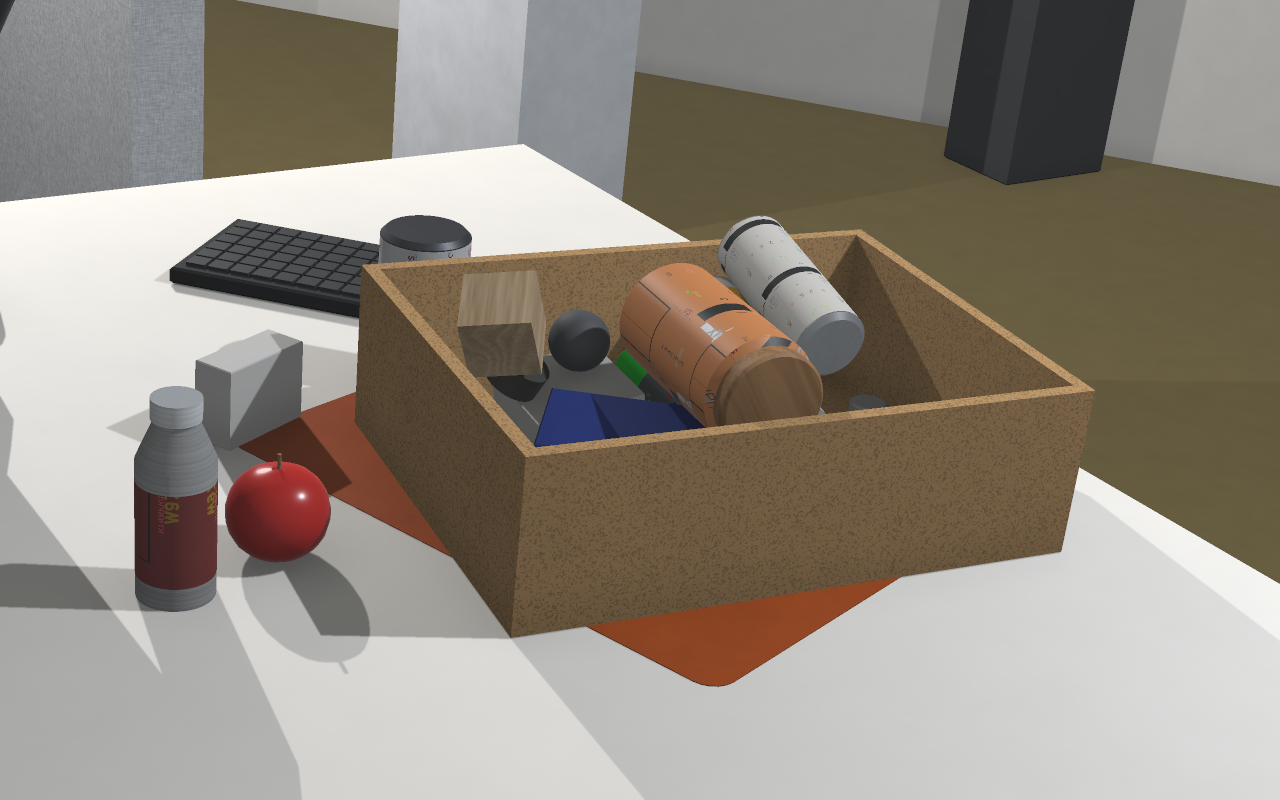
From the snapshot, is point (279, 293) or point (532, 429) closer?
point (532, 429)

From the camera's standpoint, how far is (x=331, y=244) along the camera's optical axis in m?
1.71

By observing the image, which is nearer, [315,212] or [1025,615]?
[1025,615]

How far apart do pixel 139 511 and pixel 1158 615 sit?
64.0cm

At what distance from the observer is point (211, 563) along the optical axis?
1.20 metres

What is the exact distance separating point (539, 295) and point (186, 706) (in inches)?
15.09

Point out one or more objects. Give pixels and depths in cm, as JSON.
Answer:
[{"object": "can", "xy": [790, 292], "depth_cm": 139.3}, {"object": "block", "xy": [502, 323], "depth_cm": 131.0}]

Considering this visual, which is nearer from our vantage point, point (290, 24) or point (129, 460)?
point (129, 460)

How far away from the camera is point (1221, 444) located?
3233 millimetres

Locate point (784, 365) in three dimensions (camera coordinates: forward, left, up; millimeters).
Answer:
(1248, -89, 21)

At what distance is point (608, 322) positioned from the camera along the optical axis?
1.49 m

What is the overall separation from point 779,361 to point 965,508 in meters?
0.17

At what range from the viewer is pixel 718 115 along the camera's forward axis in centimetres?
461.0

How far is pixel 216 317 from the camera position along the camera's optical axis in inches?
62.64

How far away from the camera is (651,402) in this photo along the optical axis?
1.32 metres

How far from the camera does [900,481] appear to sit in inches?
50.53

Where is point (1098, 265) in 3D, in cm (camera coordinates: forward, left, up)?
(394.4, -88.9, 26.1)

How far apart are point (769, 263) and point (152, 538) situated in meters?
0.48
